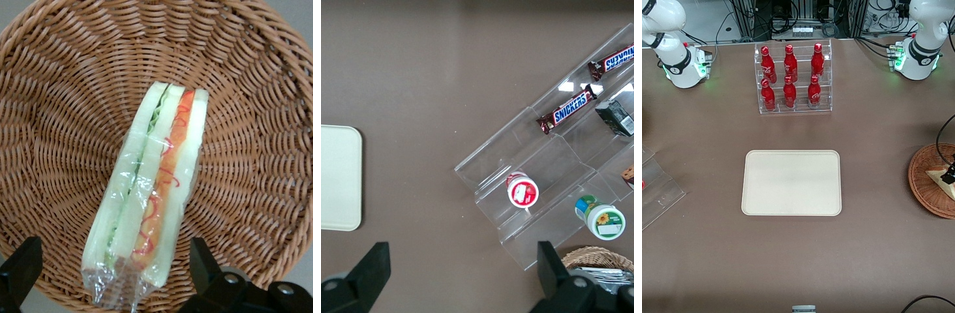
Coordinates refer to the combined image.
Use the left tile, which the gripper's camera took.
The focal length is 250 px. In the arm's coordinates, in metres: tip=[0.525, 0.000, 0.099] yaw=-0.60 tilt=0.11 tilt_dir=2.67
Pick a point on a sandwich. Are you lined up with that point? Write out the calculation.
Sandwich: at (151, 196)
Spot straight below the gripper: (117, 240)
Gap right in the picture ~ 0.022 m
Gap up in the picture ~ 0.032 m
Picture right, in the arm's axes = (cos(yaw), sin(yaw)) = (cos(-0.60), sin(-0.60)) = (0.825, -0.565)
Picture up, in the arm's axes = (-sin(yaw), cos(yaw)) = (0.565, 0.825)
Move = gap right * picture right + gap up * picture up = 0.022 * (0.825, -0.565) + 0.032 * (0.565, 0.825) = (0.036, 0.014) m
Target = tip + move = (0.525, 0.000) + (0.036, 0.014) = (0.561, 0.014) m
Length of the move = sqrt(0.036**2 + 0.014**2) = 0.039 m
Lined up (within 0.02 m)? 0.039 >= 0.02, so no
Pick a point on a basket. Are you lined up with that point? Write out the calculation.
Basket: at (25, 130)
Spot straight below the gripper: (117, 240)
Gap right in the picture ~ -0.103 m
Gap up in the picture ~ 0.066 m
Picture right, in the arm's axes = (cos(yaw), sin(yaw)) = (cos(-0.60), sin(-0.60)) = (0.825, -0.565)
Picture up, in the arm's axes = (-sin(yaw), cos(yaw)) = (0.565, 0.825)
Move = gap right * picture right + gap up * picture up = -0.103 * (0.825, -0.565) + 0.066 * (0.565, 0.825) = (-0.048, 0.113) m
Target = tip + move = (0.525, 0.000) + (-0.048, 0.113) = (0.477, 0.113) m
Length of the move = sqrt((-0.048)**2 + 0.113**2) = 0.123 m
Lined up (within 0.02 m)? 0.123 >= 0.02, so no
